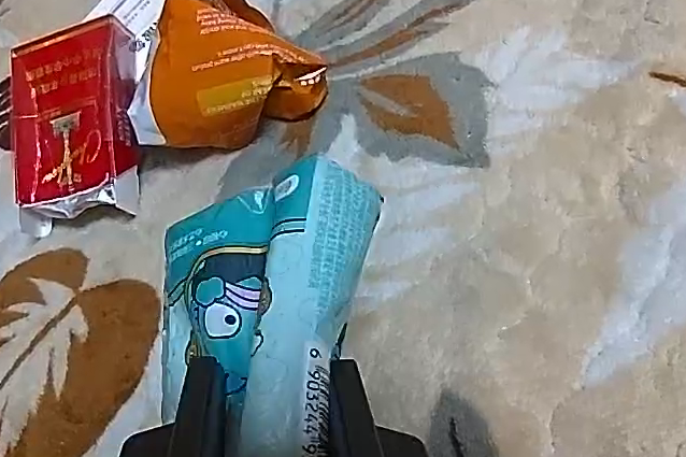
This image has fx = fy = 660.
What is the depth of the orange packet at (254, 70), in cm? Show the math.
Physical size ~ 7.0 cm
Opposite edges: (156, 41), (326, 92)
Size in the image = sqrt((326 - 156)**2 + (92 - 41)**2) = 177 px
Distance = focal length * physical size / size in the image = 660 * 7.0 / 177 = 26.1 cm
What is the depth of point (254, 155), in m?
0.26
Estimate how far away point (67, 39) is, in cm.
27.8
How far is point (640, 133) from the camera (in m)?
0.19
